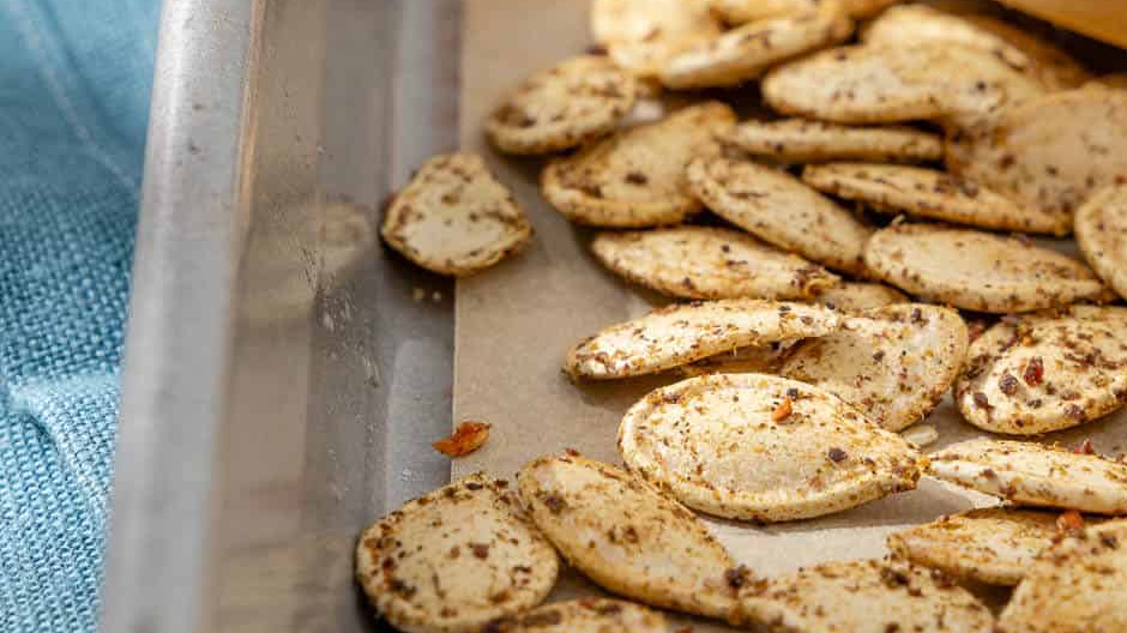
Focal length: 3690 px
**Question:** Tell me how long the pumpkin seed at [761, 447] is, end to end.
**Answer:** 2.0 centimeters

